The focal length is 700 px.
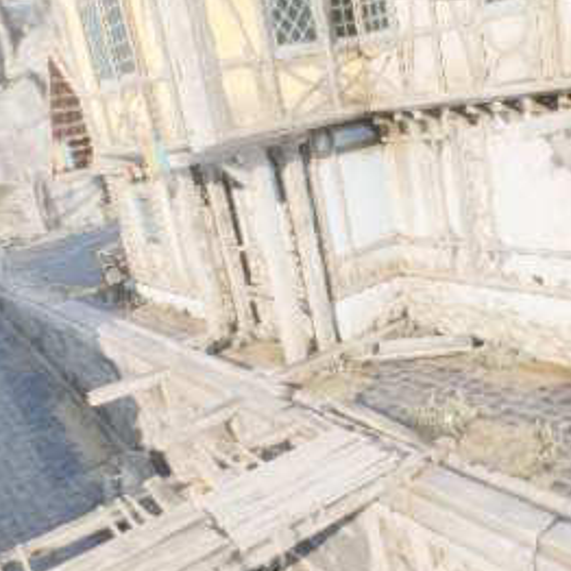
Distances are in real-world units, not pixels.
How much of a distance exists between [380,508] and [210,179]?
23.9 feet

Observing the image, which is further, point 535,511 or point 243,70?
point 243,70

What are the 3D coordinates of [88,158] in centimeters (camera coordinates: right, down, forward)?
(-485, -324, 1840)

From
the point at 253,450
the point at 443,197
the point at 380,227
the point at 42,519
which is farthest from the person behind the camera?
the point at 42,519

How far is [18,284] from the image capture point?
2342cm

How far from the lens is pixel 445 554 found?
25.5 ft

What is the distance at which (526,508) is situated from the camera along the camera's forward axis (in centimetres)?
682

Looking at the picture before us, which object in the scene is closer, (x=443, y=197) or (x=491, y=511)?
(x=491, y=511)

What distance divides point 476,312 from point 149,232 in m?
9.14

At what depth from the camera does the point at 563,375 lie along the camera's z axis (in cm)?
959

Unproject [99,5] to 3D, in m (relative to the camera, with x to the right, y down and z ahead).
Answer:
(-2.71, -4.20, 10.81)

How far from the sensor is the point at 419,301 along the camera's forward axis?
1222 centimetres

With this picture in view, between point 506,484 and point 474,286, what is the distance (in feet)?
14.1

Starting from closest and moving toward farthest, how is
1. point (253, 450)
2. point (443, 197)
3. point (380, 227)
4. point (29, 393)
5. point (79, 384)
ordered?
point (253, 450), point (443, 197), point (380, 227), point (79, 384), point (29, 393)

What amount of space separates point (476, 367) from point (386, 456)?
3.06 meters

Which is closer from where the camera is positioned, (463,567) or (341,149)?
(463,567)

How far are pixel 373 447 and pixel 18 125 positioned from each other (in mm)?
47449

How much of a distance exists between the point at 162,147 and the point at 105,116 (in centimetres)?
292

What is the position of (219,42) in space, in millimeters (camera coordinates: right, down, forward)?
(-849, -3303, 9599)

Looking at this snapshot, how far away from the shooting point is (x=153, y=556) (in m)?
7.46

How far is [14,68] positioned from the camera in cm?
5128

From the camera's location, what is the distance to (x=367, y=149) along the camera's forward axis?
11927 mm

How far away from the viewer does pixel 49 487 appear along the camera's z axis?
55.3 ft
